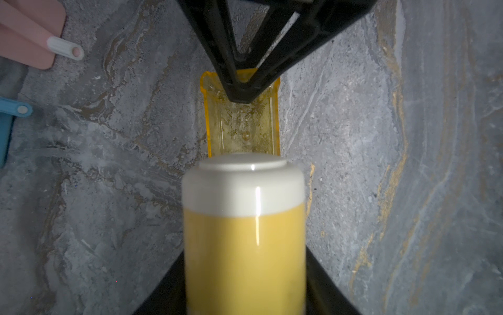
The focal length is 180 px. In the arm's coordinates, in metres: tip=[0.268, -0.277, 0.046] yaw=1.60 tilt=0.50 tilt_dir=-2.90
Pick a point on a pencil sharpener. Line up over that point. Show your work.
Pencil sharpener: pixel (244, 235)
Going straight down, the gripper lands at: (254, 221)
Gap right in the picture ≈ 0.003 m
Gap up in the picture ≈ 0.023 m, after correcting for the viewing angle (in raw pixels, the point is below the landing spot)
Picture right, in the arm's axes = (cos(yaw), sin(yaw)) = (cos(1.60), sin(1.60)) = (-0.029, 1.000)
Picture up, in the arm's axes = (-sin(yaw), cos(yaw)) = (-1.000, -0.029)
Move = gap right × picture right + gap up × picture up = 0.003 × (-0.029, 1.000) + 0.023 × (-1.000, -0.029) = (-0.023, 0.002) m
Target = tip + move = (0.268, -0.277) + (-0.023, 0.002) = (0.245, -0.275) m
Distance to move = √((-0.023)² + 0.002²) = 0.023 m
Lined up already (within 0.02 m)? 0.023 ≥ 0.02, so no
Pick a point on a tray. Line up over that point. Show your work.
Tray: pixel (241, 128)
Going straight down, the gripper lands at: (254, 221)
Gap right in the picture ≈ -0.009 m
Gap up in the picture ≈ 0.066 m
Picture right, in the arm's axes = (cos(yaw), sin(yaw)) = (cos(1.60), sin(1.60)) = (-0.029, 1.000)
Picture up, in the arm's axes = (-sin(yaw), cos(yaw)) = (-1.000, -0.029)
Move = gap right × picture right + gap up × picture up = -0.009 × (-0.029, 1.000) + 0.066 × (-1.000, -0.029) = (-0.066, -0.011) m
Target = tip + move = (0.268, -0.277) + (-0.066, -0.011) = (0.202, -0.288) m
Distance to move = √((-0.066)² + (-0.011)²) = 0.067 m
Lined up already (within 0.02 m)? 0.067 ≥ 0.02, so no
